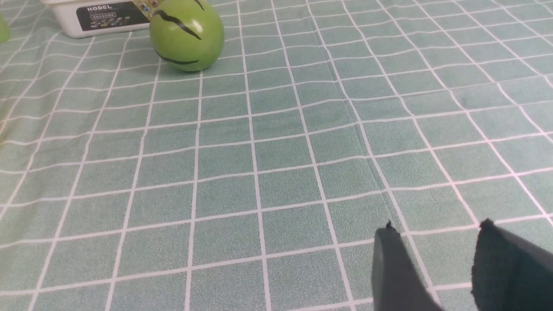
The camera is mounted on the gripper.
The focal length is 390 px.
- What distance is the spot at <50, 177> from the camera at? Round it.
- Somewhere near 28 centimeters.
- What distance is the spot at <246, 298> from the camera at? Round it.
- Somewhere near 20 centimeters.
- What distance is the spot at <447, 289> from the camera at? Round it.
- Somewhere near 20 centimeters.
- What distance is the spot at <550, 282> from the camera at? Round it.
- Somewhere near 9 centimeters.
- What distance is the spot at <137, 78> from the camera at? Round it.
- Somewhere near 36 centimeters.
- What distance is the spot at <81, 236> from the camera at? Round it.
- Somewhere near 23 centimeters.
